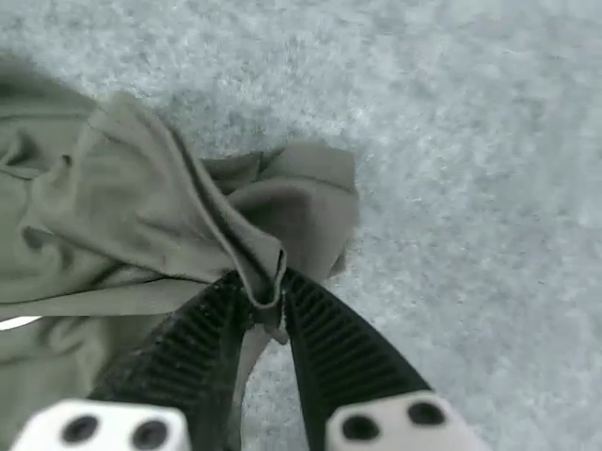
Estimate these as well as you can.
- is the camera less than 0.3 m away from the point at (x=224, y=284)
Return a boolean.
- True
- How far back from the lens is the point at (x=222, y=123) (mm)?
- About 180 mm.
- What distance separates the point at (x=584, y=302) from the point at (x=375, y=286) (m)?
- About 0.116 m.
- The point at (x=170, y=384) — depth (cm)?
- About 8.5 cm.
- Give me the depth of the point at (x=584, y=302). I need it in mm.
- About 226 mm.
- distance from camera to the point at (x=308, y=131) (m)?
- About 0.186 m.
